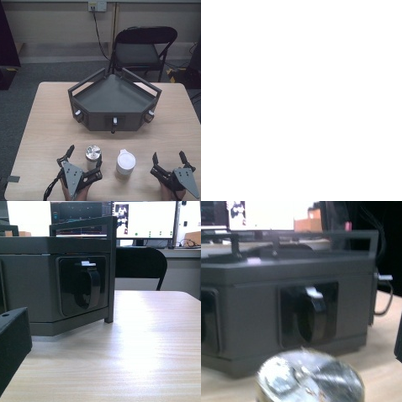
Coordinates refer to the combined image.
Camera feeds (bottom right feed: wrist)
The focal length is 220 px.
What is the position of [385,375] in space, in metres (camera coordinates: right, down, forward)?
(0.088, 0.080, 0.258)

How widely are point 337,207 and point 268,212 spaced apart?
0.636 metres

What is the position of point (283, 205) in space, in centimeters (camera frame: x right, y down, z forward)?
(-15.9, -83.2, 191.1)

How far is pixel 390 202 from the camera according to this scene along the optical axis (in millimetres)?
1556

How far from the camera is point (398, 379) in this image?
252mm

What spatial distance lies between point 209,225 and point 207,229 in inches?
1.46

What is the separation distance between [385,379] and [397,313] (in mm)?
245

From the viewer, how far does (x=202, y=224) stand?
5.477 ft

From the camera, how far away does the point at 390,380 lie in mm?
250

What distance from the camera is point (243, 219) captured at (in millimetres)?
1796

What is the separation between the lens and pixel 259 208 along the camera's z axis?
1.831 metres

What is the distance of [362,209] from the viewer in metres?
1.580

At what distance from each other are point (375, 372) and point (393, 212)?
1.526 metres

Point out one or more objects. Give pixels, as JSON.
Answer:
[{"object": "tin", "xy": [310, 387]}, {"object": "tray", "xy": [253, 277]}]

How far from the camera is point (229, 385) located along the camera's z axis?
0.199 m
